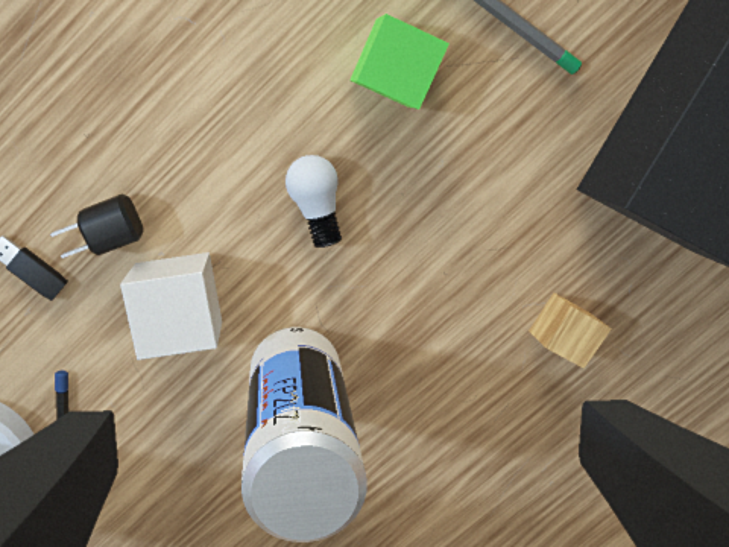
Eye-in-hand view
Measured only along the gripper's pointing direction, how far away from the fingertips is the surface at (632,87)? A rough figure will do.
Approximately 0.29 meters.
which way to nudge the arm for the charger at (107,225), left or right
It's left for the charger at (107,225).
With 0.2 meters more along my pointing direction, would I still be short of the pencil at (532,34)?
Yes
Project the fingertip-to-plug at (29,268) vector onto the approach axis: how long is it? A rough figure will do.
0.27 meters from the fingertips.
